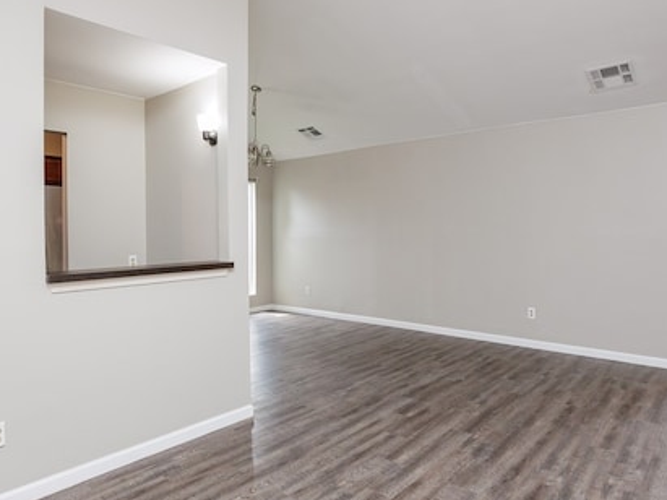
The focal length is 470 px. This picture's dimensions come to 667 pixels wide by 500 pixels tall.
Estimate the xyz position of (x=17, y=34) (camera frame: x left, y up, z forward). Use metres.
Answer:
(1.49, 1.01, 2.19)

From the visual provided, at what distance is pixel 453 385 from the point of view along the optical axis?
396 centimetres

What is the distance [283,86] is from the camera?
5.24 m

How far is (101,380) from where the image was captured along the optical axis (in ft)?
8.38

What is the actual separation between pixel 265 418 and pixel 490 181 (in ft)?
12.0

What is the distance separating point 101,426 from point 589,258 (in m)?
4.53

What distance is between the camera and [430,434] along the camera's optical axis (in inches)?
120

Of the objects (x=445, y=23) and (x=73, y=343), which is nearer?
(x=73, y=343)

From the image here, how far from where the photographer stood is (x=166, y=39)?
2.79 metres

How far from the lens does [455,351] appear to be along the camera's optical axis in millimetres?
5035

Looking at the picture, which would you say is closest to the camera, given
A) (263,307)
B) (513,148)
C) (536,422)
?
(536,422)

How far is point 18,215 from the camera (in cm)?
223

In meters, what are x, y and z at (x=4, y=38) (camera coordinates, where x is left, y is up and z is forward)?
(1.52, 0.98, 2.15)

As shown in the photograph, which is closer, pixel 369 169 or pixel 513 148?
pixel 513 148

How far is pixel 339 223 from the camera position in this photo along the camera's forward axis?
693 cm

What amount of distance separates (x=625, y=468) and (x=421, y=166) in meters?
4.10

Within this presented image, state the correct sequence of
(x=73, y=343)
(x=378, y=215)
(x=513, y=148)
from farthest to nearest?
(x=378, y=215) > (x=513, y=148) > (x=73, y=343)

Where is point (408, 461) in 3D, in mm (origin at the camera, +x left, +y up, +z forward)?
(-423, -1192, 2686)

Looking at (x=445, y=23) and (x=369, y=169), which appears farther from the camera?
(x=369, y=169)

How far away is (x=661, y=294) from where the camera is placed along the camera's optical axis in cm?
438

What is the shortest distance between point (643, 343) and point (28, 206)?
16.6ft

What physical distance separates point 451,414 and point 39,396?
2531mm

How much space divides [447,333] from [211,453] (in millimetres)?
3680
